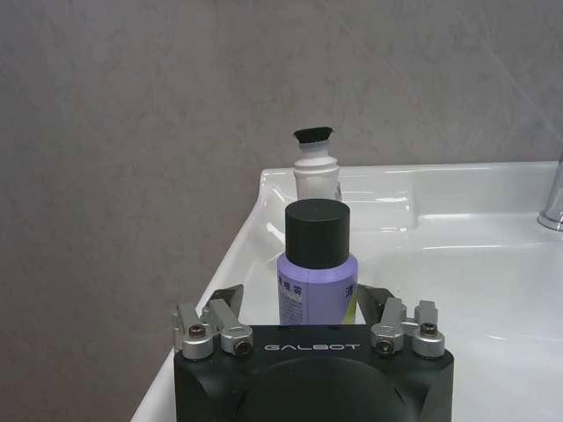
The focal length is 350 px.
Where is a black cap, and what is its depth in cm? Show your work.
Pixel: (318, 223)
Edge pixels: (285, 233), (348, 233)
Apparent span = 348 − 285 = 63 px
Real span ≈ 3.3 cm
Distance from the camera = focal length × real span / apparent span = 350 × 3.3 / 63 = 18.3 cm
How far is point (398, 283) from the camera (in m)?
0.380
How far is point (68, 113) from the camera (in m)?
0.524
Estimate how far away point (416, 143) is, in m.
0.487
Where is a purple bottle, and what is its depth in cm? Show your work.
Pixel: (318, 268)
Edge pixels: (277, 262), (356, 261)
Apparent span = √((356 − 277)² + (262 − 261)²) = 79 px
Real span ≈ 4.2 cm
Distance from the camera = focal length × real span / apparent span = 350 × 4.2 / 79 = 18.6 cm
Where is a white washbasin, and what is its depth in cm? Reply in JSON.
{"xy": [449, 235], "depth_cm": 43.9}
